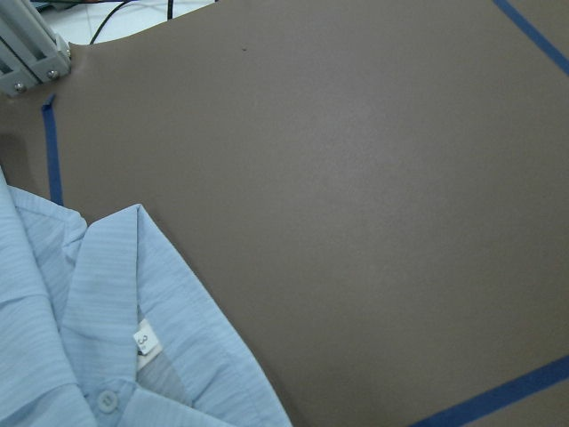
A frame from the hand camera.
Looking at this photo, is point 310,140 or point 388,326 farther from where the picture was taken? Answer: Of point 310,140 and point 388,326, the one with the larger depth is point 310,140.
